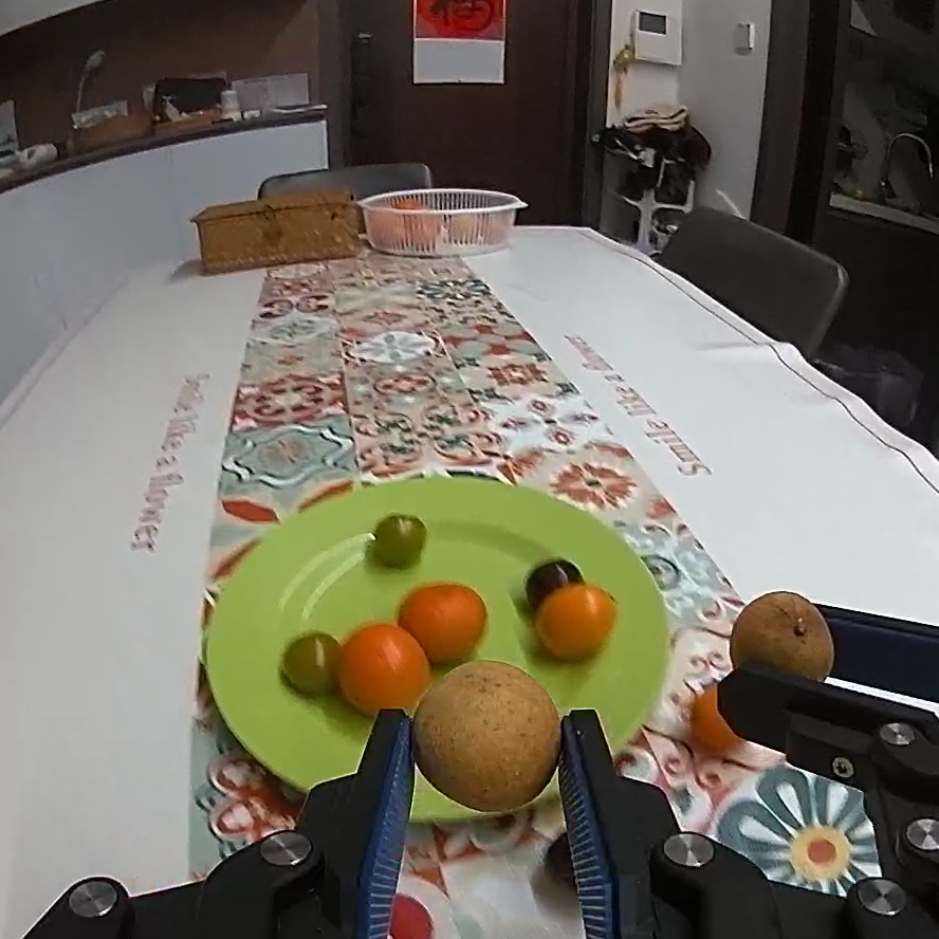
Answer: to be horizontally centred in the photo, the wicker box @ (x=275, y=229) moves right.
Measured against the tan round fruit @ (x=486, y=736), the wicker box @ (x=275, y=229) falls to the left in the image.
the tan round fruit @ (x=486, y=736) is the destination; in depth from the camera, the green plate @ (x=272, y=702) goes closer
If the white basket @ (x=441, y=221) were picked up and set down at the green plate @ (x=272, y=702), it would have traveled across the image to the left.
Sliding the white basket @ (x=441, y=221) over to the tan round fruit @ (x=486, y=736) would move it in the image in this vertical direction: down.
Looking at the image, the green plate @ (x=272, y=702) is positioned relative to the white basket @ (x=441, y=221) in this vertical direction: down.
